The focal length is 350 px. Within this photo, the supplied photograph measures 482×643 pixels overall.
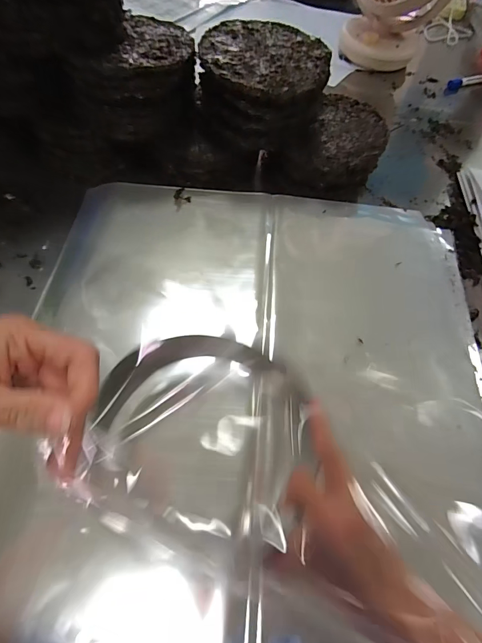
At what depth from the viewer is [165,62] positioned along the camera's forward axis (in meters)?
0.481

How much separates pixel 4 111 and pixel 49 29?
0.186 m

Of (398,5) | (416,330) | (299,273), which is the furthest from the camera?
(398,5)

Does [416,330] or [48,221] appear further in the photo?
[48,221]

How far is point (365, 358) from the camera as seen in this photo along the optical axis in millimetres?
459

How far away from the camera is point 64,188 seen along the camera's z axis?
633 mm

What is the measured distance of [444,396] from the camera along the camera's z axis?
1.400ft

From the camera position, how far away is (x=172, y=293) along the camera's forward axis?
0.499 m

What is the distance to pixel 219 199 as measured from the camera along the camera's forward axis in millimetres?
587

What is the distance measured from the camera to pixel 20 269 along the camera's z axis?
524mm

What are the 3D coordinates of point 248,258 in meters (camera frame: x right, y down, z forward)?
(0.011, -0.098, 0.535)

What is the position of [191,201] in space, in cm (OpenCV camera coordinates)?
(-8.4, -20.0, 57.8)

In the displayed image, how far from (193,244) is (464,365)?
1.382 ft

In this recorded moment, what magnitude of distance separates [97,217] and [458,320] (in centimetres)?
57.6

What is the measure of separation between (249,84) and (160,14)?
69.6cm

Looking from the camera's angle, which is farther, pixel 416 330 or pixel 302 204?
pixel 302 204

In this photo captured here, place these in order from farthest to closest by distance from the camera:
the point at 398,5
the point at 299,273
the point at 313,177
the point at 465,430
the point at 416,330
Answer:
1. the point at 398,5
2. the point at 313,177
3. the point at 299,273
4. the point at 416,330
5. the point at 465,430

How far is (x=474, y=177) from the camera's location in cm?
64.9

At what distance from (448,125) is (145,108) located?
68.1 centimetres

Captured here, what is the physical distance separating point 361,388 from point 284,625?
0.260 m

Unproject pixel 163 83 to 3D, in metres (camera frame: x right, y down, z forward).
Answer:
(-0.110, -0.336, 0.488)

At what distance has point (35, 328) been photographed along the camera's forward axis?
0.195 metres

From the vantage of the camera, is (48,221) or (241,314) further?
(48,221)
